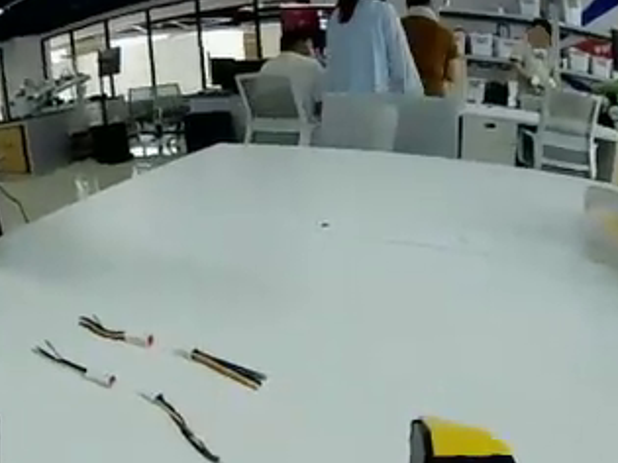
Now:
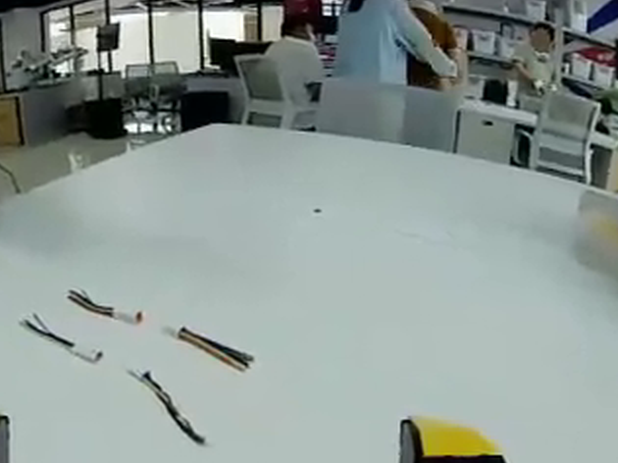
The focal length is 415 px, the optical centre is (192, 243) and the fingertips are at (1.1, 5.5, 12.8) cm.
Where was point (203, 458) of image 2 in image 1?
out of view
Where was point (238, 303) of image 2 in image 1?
[248, 321]
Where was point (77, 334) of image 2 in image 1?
[90, 359]
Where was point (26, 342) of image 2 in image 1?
[39, 369]
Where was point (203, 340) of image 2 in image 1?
[215, 360]
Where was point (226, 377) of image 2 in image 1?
[239, 396]
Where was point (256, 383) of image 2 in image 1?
[268, 400]
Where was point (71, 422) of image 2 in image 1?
[85, 446]
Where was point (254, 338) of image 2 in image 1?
[265, 353]
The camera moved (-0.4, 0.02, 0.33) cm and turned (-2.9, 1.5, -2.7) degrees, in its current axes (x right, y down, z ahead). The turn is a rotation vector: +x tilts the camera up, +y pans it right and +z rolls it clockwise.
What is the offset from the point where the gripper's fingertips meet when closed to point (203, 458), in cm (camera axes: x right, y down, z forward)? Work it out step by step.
Match in image 1: out of view, so can't triangulate
Depth by eye ~ 23.4 cm
Right of the camera ~ 0.7 cm
Down from the camera ~ 13.4 cm
From the fingertips = (right, down, depth) - fingertips = (0.7, 13.4, 23.4) - (1.1, 5.5, 12.8) = (-0.4, 7.9, 10.6) cm
If I closed now, would that point be between the fingertips? no
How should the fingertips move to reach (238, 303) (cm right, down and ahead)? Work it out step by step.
Match in image 1: (248, 321)
Lens distortion: small
Corrected for the turn = (248, 321) rotated by (2.9, -1.5, 2.7) degrees = (233, 302)
Parallax in x = 233 - 238 = -5 px, too small to triangulate
Depth by eye ~ 39.0 cm
Right of the camera = (x - centre x) * depth / focal length = (238 - 192) * 39.0 / 415 = 4.3 cm
Down from the camera = (y - centre y) * depth / focal length = (303 - 243) * 39.0 / 415 = 5.6 cm
From the fingertips = (right, down, depth) - fingertips = (4.3, 5.6, 39.0) - (1.1, 5.5, 12.8) = (3.2, 0.1, 26.2) cm
If I closed now, would that point be between the fingertips? no
